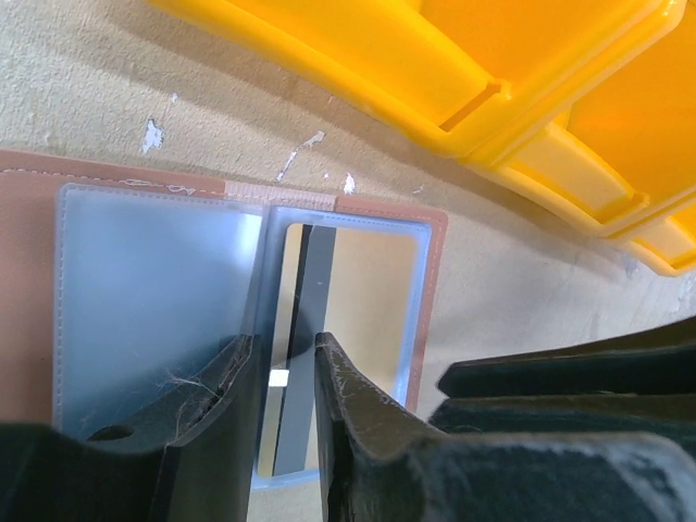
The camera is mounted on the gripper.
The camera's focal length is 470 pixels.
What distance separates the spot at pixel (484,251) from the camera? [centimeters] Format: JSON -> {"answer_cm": 23.1}
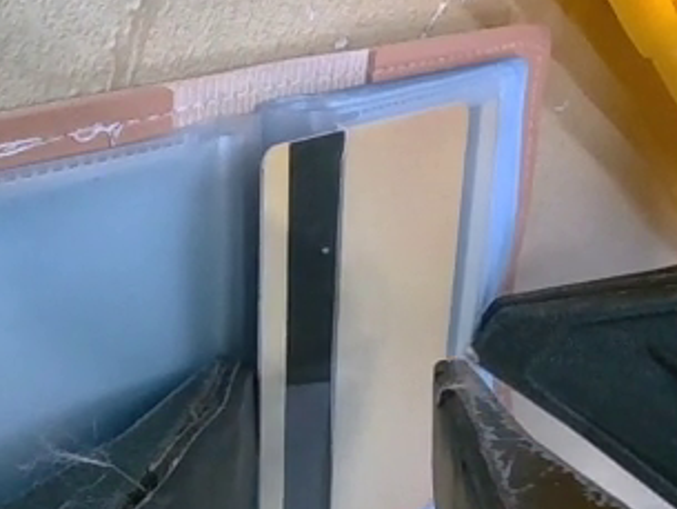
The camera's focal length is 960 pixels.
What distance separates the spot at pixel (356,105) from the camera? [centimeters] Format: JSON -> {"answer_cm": 15.7}
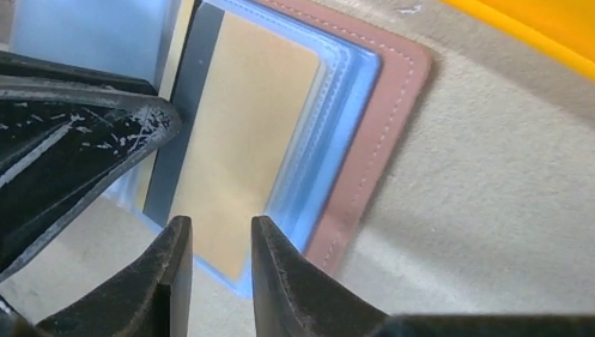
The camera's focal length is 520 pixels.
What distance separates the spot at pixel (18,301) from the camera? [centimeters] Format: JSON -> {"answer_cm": 27.2}
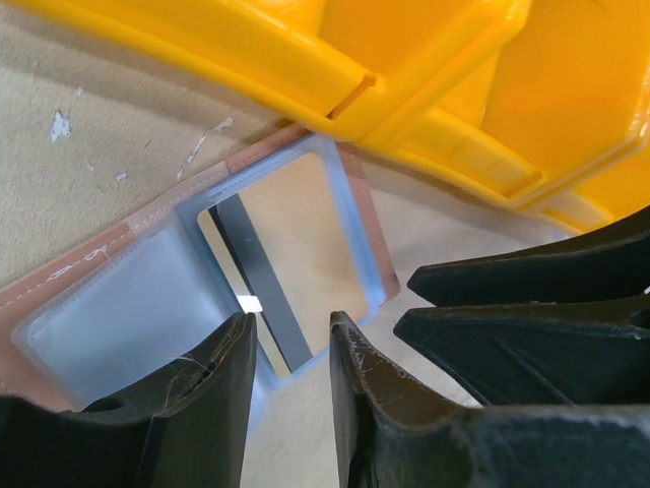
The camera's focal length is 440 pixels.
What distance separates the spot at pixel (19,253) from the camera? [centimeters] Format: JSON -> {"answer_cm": 13.0}
